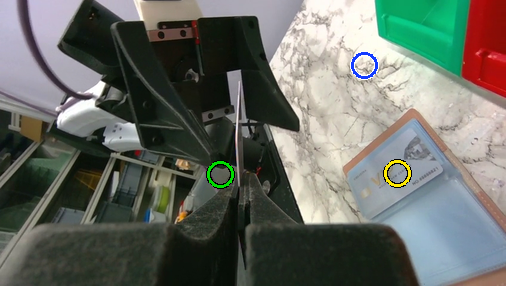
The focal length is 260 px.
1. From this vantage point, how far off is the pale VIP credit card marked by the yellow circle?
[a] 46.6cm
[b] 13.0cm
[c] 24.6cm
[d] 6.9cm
c
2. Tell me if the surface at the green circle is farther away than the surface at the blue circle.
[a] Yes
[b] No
a
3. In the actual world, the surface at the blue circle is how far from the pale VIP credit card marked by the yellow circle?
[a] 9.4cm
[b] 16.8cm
b
